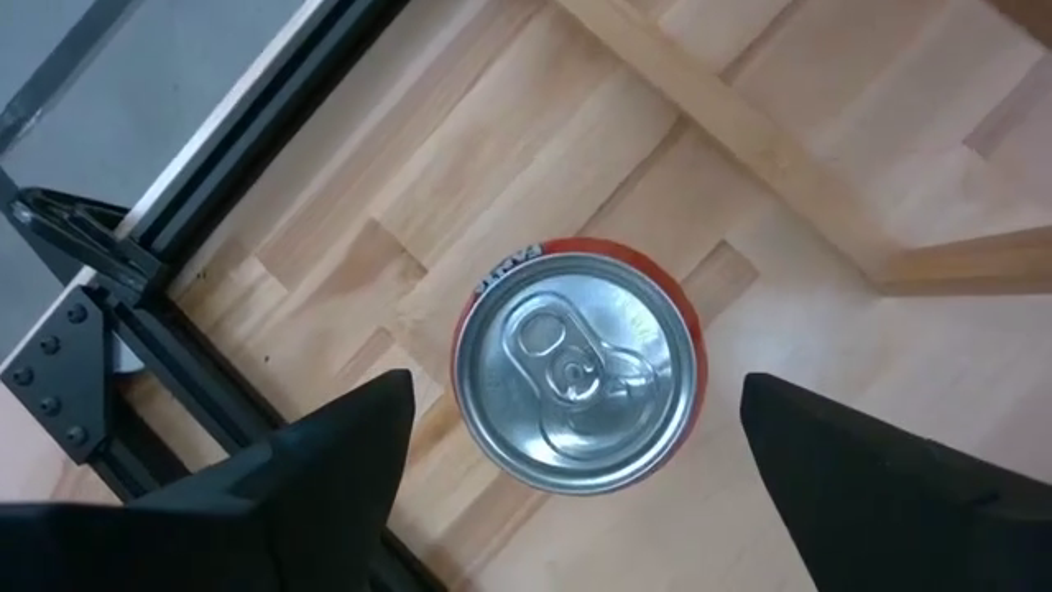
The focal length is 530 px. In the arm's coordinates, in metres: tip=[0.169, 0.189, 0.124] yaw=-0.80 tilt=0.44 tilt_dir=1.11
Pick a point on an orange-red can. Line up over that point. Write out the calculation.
Orange-red can: at (574, 370)
Spot straight below the gripper: (582, 389)
Offset right in the image ≈ -0.002 m
Offset up in the image ≈ 0.005 m
Image right, in the arm's axes = (cos(yaw), sin(yaw)) = (cos(-0.80), sin(-0.80)) = (0.697, -0.717)
Image up, in the arm's axes = (-sin(yaw), cos(yaw)) = (0.717, 0.697)
Move = offset right · image right + offset up · image up = -0.002 · (0.697, -0.717) + 0.005 · (0.717, 0.697) = (0.002, 0.005) m
New position = tip + move = (0.169, 0.189) + (0.002, 0.005) = (0.171, 0.194) m
Length of the move = √(0.002² + 0.005²) = 0.005 m
Lined up before the move (within 0.02 m)? 0.005 < 0.02, so yes
